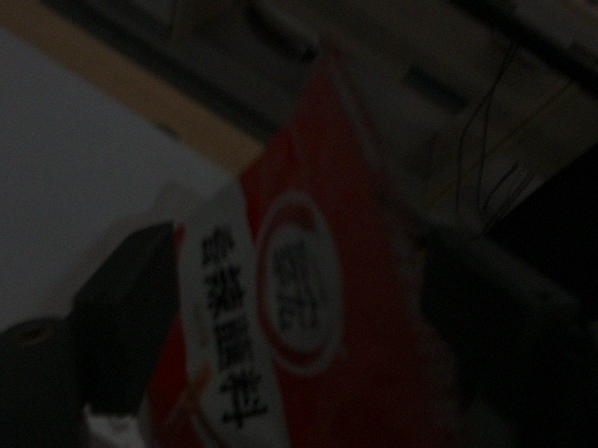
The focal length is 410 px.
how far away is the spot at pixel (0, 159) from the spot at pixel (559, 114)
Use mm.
1381

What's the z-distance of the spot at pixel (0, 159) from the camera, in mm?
305

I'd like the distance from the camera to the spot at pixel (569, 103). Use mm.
1204

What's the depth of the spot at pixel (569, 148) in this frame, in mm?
1287

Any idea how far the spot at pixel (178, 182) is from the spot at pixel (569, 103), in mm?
1242

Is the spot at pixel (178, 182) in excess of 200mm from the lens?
yes

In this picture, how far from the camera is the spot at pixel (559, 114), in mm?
1232

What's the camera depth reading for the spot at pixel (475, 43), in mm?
1191

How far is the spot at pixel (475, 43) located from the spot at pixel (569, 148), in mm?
432

